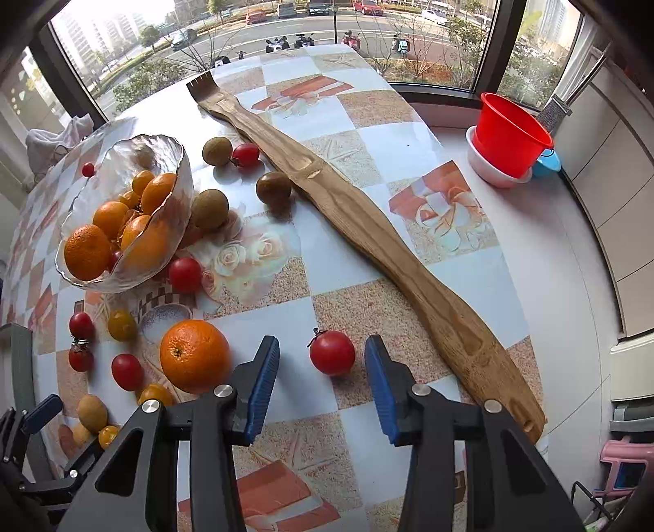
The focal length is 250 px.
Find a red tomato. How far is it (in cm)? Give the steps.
Pixel: (332, 352)
Endpoints: (308, 349), (355, 357)
Span in the image = sqrt((355 - 308)^2 + (357 - 349)^2) = 48 px
Physical span ≈ 2.2 cm
Depth = focal length * physical span / span in the image = 250 * 2.2 / 48 = 11.5 cm
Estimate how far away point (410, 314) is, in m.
0.131
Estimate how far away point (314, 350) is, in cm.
11.5
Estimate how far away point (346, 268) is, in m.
0.143
